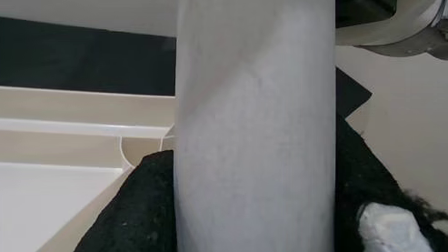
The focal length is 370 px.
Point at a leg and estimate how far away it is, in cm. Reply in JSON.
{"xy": [256, 132], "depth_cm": 6.6}
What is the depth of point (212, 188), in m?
0.066
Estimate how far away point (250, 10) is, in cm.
7.0
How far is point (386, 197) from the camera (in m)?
0.063
